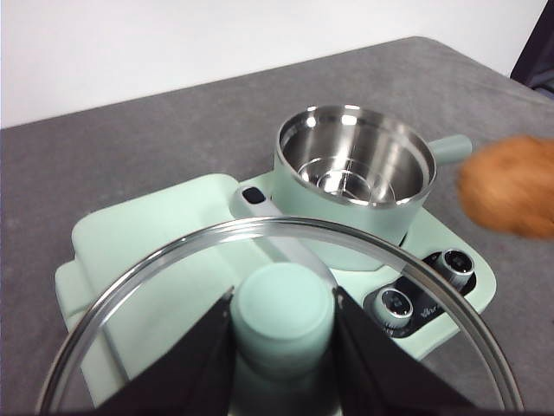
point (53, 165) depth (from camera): 0.52 m
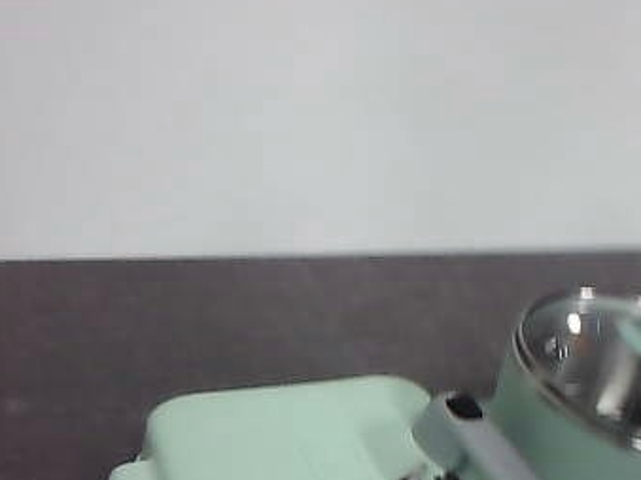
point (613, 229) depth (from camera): 0.98 m
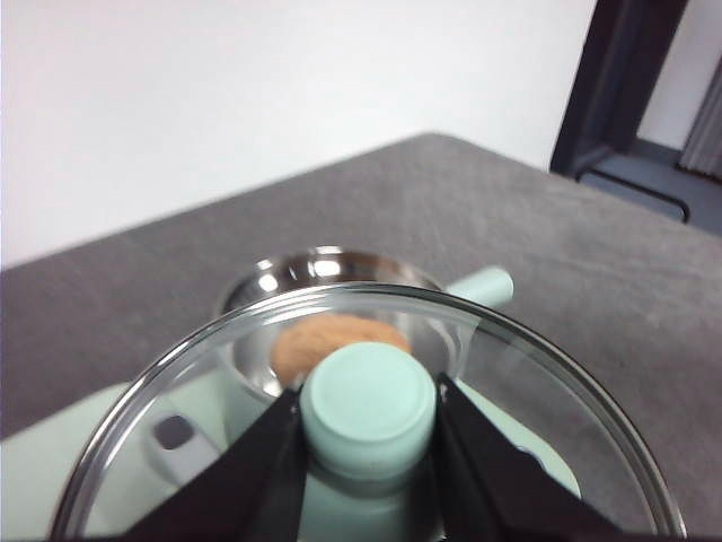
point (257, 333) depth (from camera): 0.18 m
